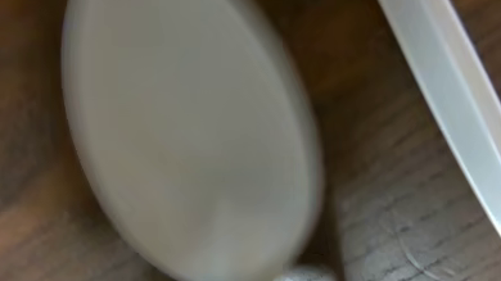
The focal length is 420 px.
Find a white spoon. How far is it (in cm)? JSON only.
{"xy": [189, 119], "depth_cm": 7.5}
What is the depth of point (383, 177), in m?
0.09
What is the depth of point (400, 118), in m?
0.08
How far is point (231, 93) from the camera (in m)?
0.07
